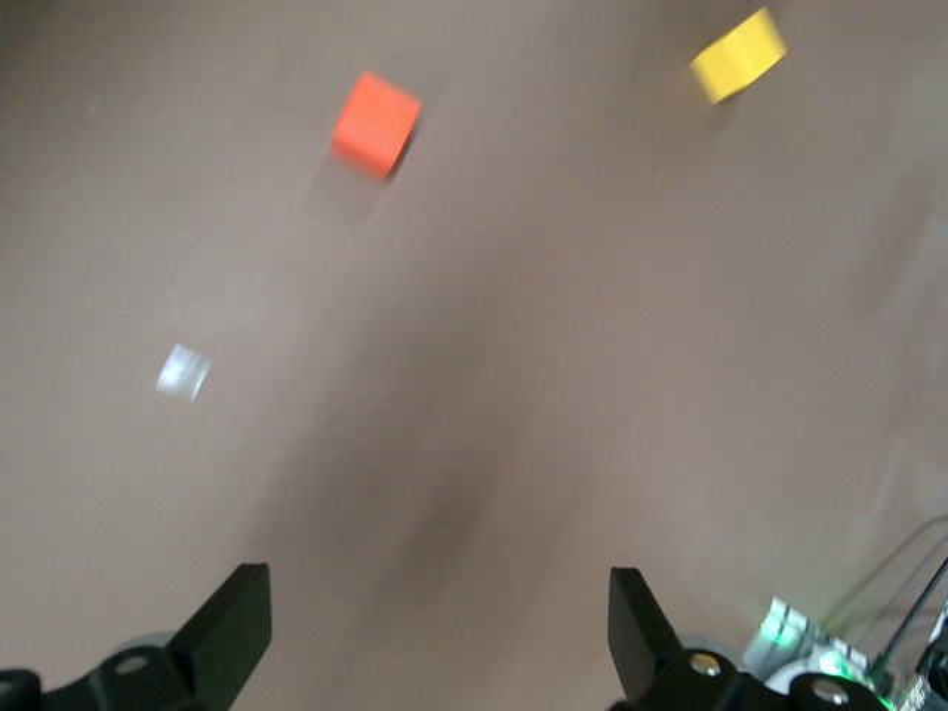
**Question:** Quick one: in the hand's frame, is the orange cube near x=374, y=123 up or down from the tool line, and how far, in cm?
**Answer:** up by 21.9 centimetres

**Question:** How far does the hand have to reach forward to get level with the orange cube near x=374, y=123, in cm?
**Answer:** 29.3 centimetres

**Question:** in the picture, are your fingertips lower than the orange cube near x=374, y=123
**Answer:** yes

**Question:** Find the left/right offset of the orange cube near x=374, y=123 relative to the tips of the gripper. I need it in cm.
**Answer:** left by 7.0 centimetres

